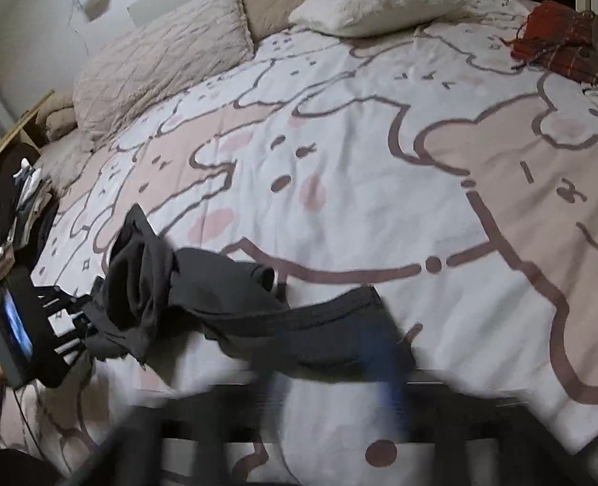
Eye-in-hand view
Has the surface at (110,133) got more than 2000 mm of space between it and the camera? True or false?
false
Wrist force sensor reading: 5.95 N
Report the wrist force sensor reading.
5.95 N
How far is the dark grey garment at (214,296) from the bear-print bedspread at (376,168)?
186 mm
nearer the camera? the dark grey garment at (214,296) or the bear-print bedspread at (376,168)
the dark grey garment
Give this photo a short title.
Grey fabric on a cartoon-print bed
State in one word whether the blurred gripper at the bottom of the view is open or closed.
Open
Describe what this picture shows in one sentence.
A crumpled dark grey piece of fabric lies on a bed with a cartoon animal print cover, with cushions behind it, a black gripper at the left edge and blurred gripper jaws at the bottom.
